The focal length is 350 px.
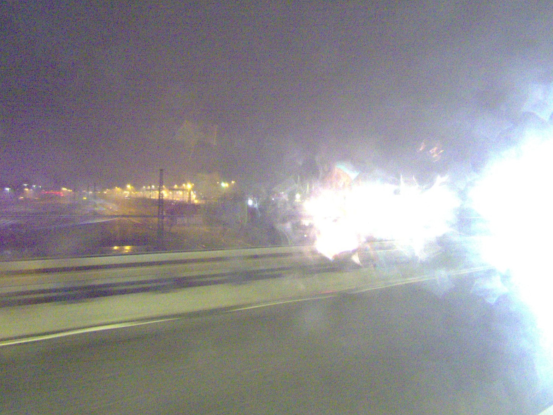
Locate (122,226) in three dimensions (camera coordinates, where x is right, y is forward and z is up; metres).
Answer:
(-3.47, 7.70, -0.42)

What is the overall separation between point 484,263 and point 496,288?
322 cm

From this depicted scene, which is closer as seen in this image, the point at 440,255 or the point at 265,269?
the point at 265,269

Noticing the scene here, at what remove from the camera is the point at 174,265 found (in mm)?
5407

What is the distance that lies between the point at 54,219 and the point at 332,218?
25.2 feet

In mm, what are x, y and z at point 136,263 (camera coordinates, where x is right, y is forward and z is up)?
(-2099, 5141, -803)

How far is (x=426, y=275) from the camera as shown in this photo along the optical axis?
796 centimetres

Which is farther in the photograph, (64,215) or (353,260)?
(353,260)

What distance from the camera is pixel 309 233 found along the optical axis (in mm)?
10785

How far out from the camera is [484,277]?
26.9ft

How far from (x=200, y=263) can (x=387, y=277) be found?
4.13m

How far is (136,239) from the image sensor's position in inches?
308

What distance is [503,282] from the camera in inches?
298

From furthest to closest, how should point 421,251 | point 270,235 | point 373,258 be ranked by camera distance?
1. point 421,251
2. point 270,235
3. point 373,258

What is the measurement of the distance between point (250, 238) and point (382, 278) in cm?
366

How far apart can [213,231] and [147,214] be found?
5.71 ft

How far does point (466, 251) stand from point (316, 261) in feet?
17.9

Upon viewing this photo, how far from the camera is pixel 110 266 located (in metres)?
4.95

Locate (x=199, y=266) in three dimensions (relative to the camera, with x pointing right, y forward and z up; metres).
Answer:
(-1.27, 5.62, -0.92)

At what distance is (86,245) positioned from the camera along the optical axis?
7335 mm

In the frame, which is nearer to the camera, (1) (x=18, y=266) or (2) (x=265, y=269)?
(1) (x=18, y=266)

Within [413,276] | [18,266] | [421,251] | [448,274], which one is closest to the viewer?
[18,266]

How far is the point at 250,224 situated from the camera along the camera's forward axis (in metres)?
9.58
